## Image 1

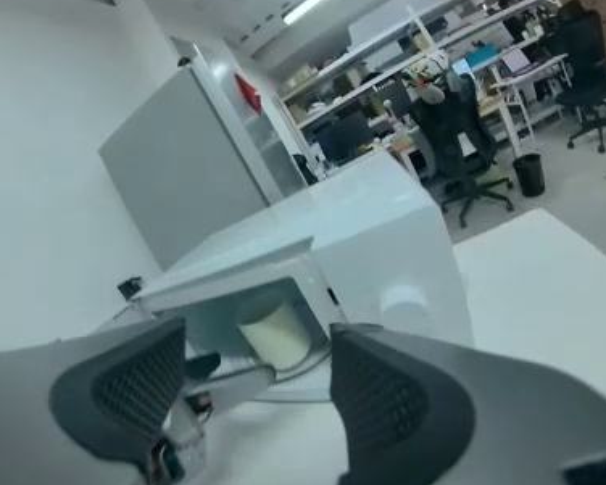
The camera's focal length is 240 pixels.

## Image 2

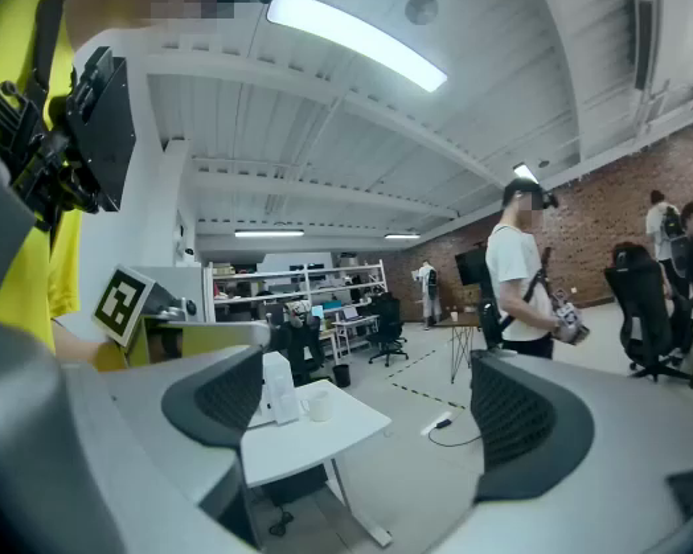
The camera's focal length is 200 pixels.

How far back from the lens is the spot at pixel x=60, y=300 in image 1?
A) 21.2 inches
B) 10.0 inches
A) 21.2 inches
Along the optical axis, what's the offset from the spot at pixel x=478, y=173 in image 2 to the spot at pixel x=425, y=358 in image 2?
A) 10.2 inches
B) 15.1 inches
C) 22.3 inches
C) 22.3 inches
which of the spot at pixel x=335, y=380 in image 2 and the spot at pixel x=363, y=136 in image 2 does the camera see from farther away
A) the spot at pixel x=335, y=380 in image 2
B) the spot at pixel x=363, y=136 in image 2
A) the spot at pixel x=335, y=380 in image 2
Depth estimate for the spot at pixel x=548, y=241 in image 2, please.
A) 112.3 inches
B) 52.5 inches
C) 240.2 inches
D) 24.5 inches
A) 112.3 inches
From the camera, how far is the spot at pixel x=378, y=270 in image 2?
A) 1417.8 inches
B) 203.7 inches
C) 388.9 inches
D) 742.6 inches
B) 203.7 inches
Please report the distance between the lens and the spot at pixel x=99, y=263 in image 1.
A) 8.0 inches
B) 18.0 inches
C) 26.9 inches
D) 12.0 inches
C) 26.9 inches
